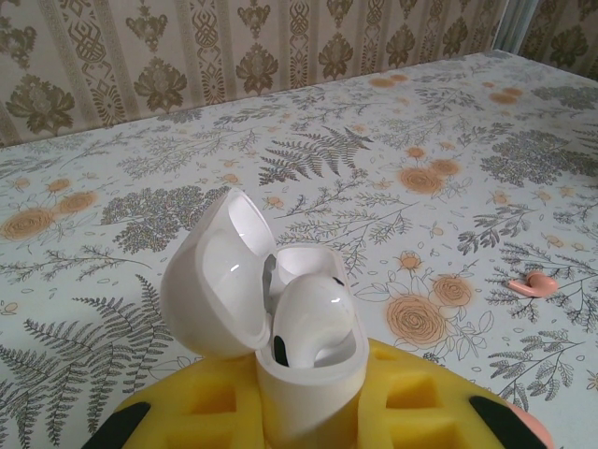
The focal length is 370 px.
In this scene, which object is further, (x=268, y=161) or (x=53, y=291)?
(x=268, y=161)

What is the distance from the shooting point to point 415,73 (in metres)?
0.61

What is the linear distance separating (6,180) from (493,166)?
508mm

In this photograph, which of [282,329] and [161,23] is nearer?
[282,329]

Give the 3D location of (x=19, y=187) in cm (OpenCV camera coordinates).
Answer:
(-27.5, -3.6, 34.9)

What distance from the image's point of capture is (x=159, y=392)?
2.60 inches

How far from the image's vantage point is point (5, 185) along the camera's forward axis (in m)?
0.35

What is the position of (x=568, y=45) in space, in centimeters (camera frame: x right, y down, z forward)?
(50.7, -34.2, 68.6)

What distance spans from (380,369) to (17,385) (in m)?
0.24

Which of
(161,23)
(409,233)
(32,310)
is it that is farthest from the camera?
(161,23)

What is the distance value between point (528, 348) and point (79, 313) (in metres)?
0.30

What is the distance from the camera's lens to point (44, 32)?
1.304 feet

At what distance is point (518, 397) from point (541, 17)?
2.606 feet

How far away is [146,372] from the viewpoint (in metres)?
0.22

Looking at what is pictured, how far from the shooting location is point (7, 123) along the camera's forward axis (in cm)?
42.9

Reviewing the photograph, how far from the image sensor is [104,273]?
10.74 inches

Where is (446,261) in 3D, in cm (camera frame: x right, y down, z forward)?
(11.5, 2.9, 29.1)

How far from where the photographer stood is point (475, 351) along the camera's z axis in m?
0.23

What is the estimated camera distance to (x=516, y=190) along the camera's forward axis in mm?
367

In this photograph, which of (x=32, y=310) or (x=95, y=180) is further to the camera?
(x=95, y=180)

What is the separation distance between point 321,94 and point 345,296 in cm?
51.2

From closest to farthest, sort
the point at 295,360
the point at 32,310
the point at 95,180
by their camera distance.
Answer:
the point at 295,360 → the point at 32,310 → the point at 95,180

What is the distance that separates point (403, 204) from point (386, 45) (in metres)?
0.42
